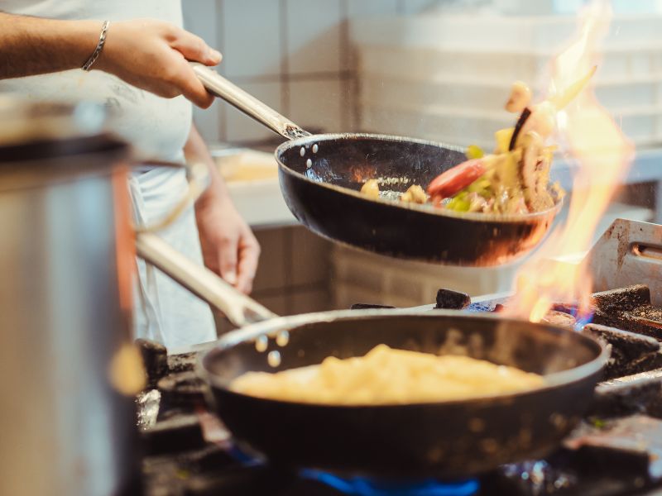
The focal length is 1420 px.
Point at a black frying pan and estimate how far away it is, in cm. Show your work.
Position in the image: (391, 426)
Edge pixels: (203, 360), (580, 412)
Size in the image = sqrt((580 - 203)^2 + (412 - 360)^2) = 381 px
Actual size: about 24.8 cm
Depth = focal length * actual size / size in the image = 1420 * 24.8 / 381 = 92.4 cm
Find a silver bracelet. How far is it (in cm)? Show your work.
Position in the image: (98, 46)
Edge pixels: (87, 69), (109, 21)
Size in the image = sqrt((109 - 87)^2 + (69 - 21)^2) = 53 px
Actual size: about 5.4 cm
Depth = focal length * actual size / size in the image = 1420 * 5.4 / 53 = 144.7 cm
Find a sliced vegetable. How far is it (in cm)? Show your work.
Position in the image: (457, 178)
Edge pixels: (429, 193), (483, 164)
Size in the image = sqrt((483 - 429)^2 + (193 - 164)^2) = 61 px
Actual size: about 5.6 cm
Depth = focal length * actual size / size in the image = 1420 * 5.6 / 61 = 130.4 cm
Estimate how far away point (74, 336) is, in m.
0.852
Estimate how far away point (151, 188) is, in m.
1.723
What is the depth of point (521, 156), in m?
1.285
